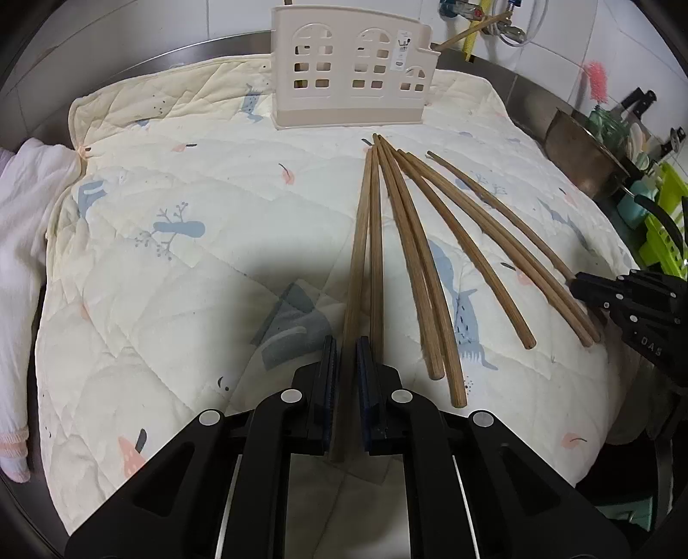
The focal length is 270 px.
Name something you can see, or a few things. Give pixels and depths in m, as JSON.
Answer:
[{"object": "quilted mat", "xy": [180, 301], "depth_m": 0.130}, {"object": "wooden chopstick", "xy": [360, 240], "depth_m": 0.167}]

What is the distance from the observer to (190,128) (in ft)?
0.793

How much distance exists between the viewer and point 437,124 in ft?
1.008

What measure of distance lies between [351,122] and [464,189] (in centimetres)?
14.9

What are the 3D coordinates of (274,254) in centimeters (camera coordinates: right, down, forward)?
(-4.3, -1.4, 15.6)

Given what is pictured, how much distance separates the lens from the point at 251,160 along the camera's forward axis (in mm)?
211

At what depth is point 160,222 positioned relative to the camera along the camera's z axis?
16.1 centimetres

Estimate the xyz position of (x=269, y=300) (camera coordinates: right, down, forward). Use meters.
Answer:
(-0.041, 0.012, 0.138)

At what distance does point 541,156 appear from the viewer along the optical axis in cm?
32.8

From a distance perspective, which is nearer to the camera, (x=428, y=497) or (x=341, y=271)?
(x=428, y=497)

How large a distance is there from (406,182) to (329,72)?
5.69 inches

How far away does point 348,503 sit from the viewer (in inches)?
3.33

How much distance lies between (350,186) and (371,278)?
0.087m

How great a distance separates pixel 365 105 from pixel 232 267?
23.4 centimetres

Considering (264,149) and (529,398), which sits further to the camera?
(264,149)

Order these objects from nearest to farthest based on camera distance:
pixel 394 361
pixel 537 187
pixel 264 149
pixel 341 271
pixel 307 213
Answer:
pixel 394 361
pixel 341 271
pixel 307 213
pixel 264 149
pixel 537 187

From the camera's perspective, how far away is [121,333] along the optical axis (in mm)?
112

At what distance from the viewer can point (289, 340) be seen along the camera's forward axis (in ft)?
0.415
